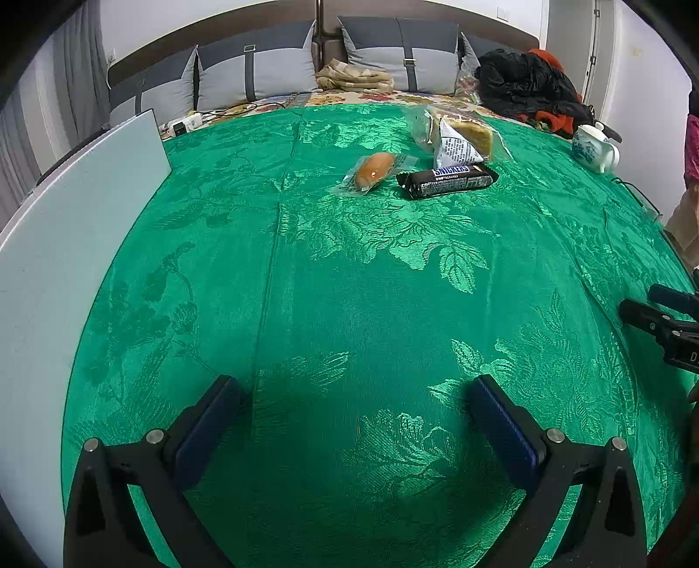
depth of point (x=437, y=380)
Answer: 11.3 cm
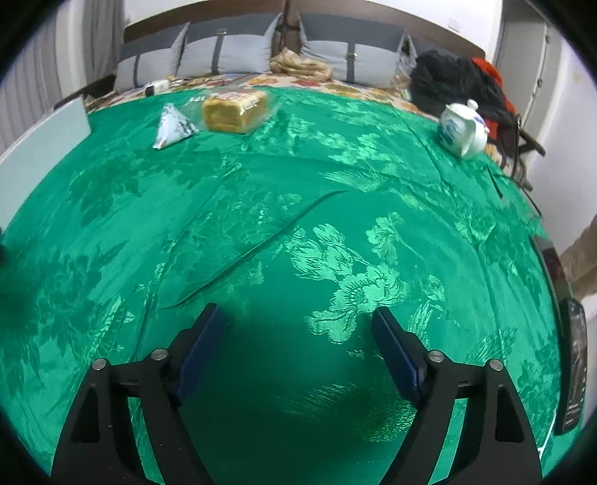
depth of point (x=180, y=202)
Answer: 17.4 cm
